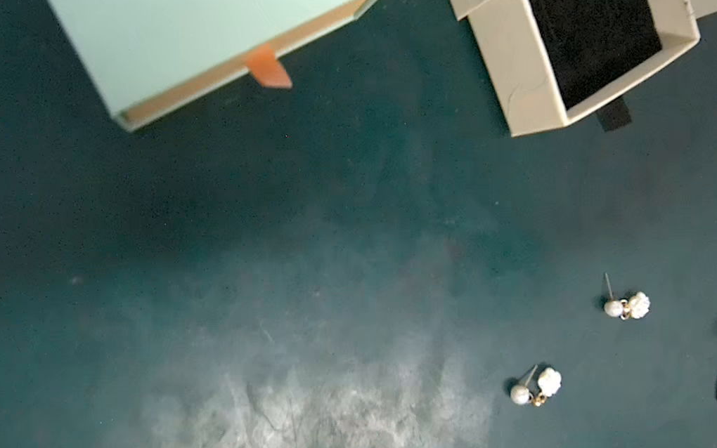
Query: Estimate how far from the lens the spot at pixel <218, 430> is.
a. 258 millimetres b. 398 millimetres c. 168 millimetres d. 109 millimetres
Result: c
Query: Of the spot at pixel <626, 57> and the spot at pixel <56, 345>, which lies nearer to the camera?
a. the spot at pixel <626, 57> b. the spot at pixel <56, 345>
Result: b
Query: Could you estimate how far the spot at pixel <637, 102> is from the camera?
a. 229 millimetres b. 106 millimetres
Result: a
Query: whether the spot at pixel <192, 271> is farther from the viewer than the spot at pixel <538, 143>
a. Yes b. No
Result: b
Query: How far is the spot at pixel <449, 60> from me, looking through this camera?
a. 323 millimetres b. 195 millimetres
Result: b
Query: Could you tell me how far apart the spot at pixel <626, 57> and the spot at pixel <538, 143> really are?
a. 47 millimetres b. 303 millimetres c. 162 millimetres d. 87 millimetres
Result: a
